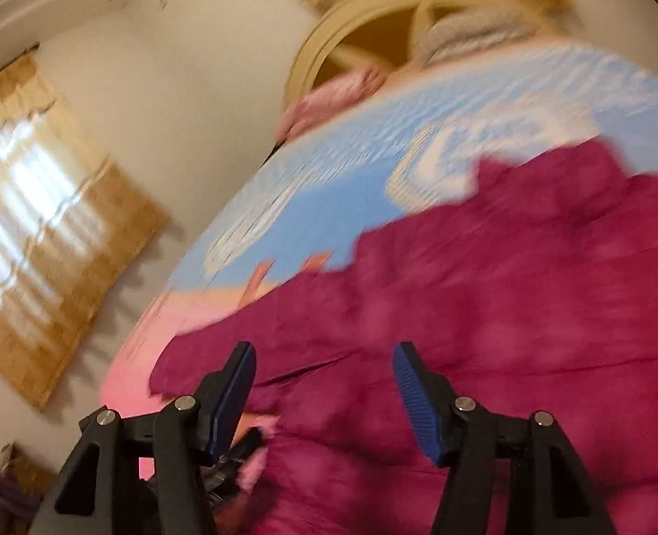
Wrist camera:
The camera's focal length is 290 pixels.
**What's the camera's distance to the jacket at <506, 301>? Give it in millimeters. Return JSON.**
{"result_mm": 166}

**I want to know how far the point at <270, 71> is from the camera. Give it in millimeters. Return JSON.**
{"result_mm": 1458}

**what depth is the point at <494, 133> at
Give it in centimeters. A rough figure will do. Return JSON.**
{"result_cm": 35}

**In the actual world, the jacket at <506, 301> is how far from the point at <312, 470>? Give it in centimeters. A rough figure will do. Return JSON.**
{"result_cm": 17}

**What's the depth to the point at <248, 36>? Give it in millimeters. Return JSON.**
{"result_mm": 1285}

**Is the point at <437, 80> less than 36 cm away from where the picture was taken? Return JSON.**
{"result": false}

